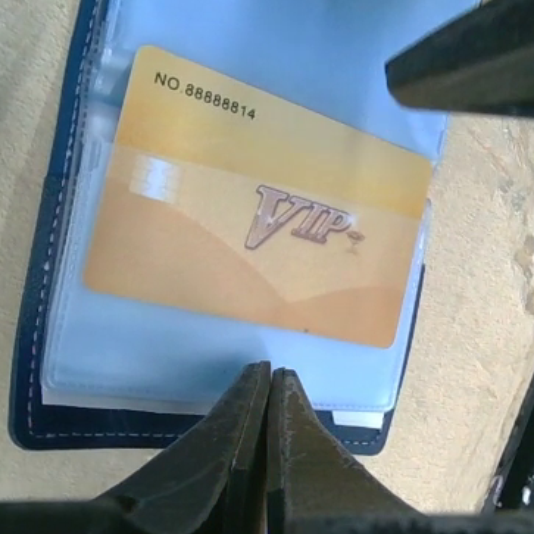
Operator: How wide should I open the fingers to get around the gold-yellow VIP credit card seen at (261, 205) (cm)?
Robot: approximately 5.3 centimetres
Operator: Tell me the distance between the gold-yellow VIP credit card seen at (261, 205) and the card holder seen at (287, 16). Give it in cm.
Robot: approximately 4.5 centimetres
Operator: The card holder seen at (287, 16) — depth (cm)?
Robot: approximately 14.8 centimetres
